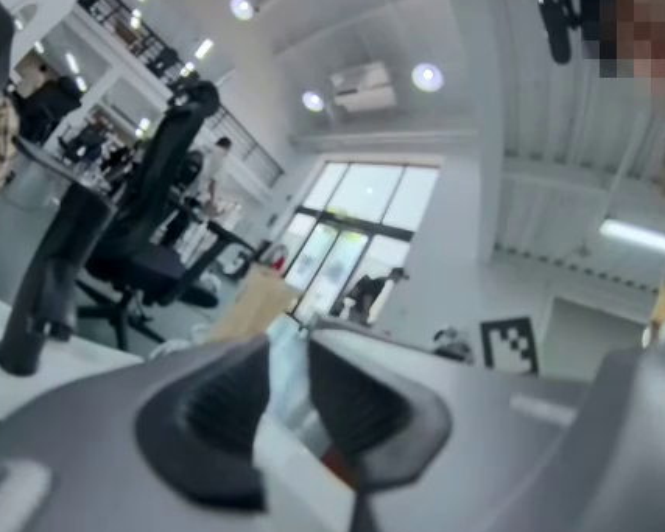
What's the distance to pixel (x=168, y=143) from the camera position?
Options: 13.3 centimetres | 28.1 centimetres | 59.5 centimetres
59.5 centimetres
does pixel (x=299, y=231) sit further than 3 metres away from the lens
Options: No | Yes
Yes
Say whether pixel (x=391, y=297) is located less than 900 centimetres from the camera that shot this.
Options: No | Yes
Yes
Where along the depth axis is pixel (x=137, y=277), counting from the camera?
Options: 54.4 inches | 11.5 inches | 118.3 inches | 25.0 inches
25.0 inches
